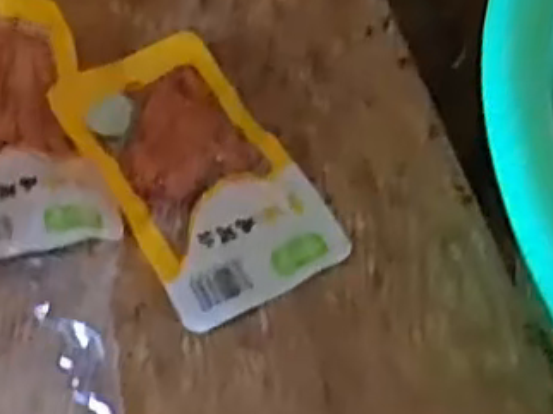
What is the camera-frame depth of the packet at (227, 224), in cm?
45.6
